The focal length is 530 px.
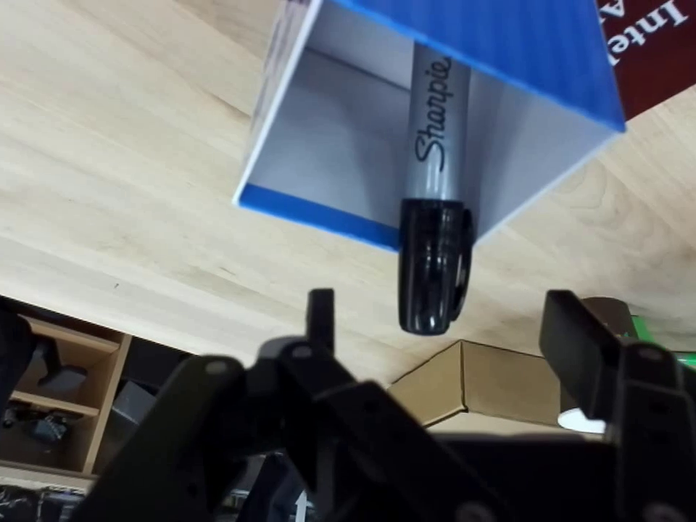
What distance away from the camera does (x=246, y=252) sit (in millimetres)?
479

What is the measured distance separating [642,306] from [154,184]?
452 mm

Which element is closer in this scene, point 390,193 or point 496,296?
point 390,193

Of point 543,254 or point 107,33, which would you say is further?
point 543,254

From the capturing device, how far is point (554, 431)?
23.60 inches

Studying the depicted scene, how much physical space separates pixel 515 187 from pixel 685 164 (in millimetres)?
218

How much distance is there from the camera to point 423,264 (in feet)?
0.635

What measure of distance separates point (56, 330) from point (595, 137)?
2.682 meters

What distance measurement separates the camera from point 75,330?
251.8 centimetres

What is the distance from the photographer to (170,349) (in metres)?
2.688

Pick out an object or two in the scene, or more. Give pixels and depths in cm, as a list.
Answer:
- box (515,51): 14.2 cm
- marker (432,145): 18.9 cm

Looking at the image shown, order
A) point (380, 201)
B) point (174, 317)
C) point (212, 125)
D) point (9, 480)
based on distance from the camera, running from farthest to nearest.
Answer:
point (9, 480)
point (174, 317)
point (212, 125)
point (380, 201)

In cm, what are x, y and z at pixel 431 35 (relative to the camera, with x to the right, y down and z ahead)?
(2.0, -5.4, 12.8)

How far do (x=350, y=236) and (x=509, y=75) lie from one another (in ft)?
0.286

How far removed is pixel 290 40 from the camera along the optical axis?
156 millimetres

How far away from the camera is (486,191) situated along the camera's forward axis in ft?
0.667

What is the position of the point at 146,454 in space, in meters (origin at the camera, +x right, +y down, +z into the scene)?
(-0.033, 0.032, 0.088)

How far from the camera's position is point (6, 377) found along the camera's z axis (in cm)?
158.4
